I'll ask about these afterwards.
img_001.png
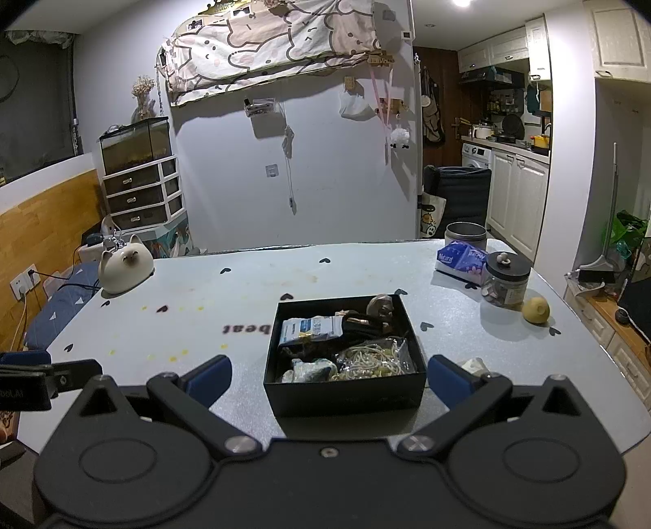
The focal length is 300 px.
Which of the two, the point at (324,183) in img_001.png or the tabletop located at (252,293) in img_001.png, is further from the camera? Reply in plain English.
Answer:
The point at (324,183) in img_001.png is farther.
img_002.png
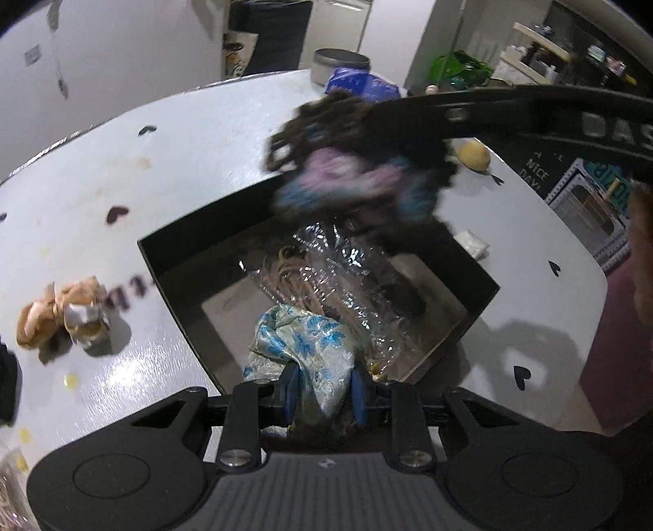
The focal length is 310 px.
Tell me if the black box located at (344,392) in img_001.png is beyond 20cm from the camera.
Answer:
yes
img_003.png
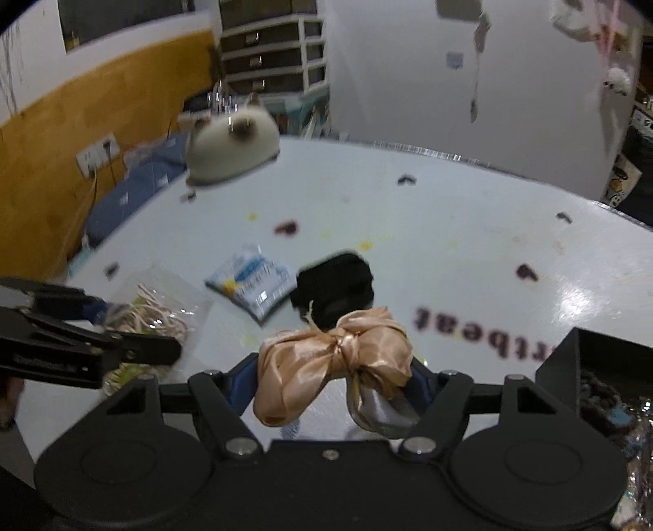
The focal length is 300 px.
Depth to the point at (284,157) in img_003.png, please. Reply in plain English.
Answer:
Maybe 52.0cm.
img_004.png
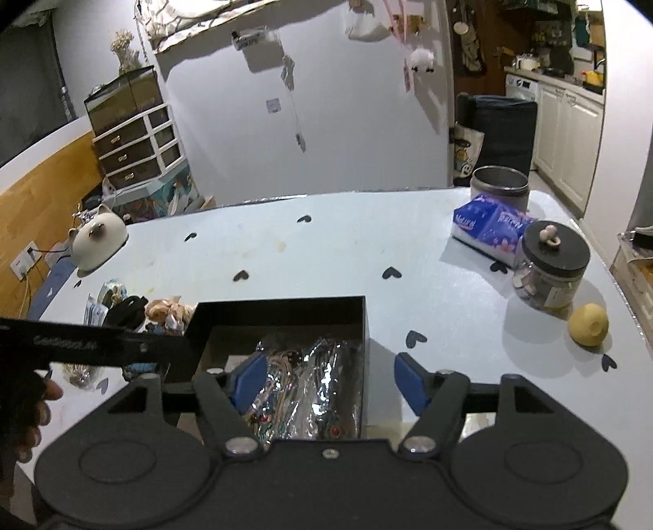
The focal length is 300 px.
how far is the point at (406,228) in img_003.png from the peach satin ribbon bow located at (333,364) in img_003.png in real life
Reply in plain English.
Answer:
About 27.3cm, straight-line.
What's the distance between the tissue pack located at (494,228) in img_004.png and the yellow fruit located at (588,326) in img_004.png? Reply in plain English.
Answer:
19.1cm or so.
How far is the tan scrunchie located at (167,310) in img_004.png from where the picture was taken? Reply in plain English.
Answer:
39.8cm.
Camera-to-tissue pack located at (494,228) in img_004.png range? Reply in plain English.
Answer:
38.3cm or so.
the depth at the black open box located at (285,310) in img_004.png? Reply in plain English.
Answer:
About 32.6cm.
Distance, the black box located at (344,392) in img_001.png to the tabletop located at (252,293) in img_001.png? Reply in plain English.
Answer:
Roughly 37.2cm in a straight line.
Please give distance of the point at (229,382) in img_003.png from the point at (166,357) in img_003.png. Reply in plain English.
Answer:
The distance is about 8.2cm.
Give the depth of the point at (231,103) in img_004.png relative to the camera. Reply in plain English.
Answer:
The point at (231,103) in img_004.png sits about 102.6cm away.
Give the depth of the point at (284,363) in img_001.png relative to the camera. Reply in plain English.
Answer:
Around 40.5cm.
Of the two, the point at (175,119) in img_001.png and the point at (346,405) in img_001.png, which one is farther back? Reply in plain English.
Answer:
It would be the point at (175,119) in img_001.png.
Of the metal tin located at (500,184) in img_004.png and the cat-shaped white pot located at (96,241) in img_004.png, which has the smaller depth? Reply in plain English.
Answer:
Pretty sure it's the metal tin.
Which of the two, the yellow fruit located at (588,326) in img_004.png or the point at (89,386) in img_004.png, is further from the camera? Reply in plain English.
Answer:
Farther: the point at (89,386) in img_004.png
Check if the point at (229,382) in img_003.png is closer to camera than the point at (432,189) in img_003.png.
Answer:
yes
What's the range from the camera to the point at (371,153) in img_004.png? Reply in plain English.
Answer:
I'd estimate 112.2cm.
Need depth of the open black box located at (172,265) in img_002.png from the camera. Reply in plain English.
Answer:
Roughly 20.2cm from the viewpoint.
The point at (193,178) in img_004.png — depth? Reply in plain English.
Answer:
Depth: 127.7cm.
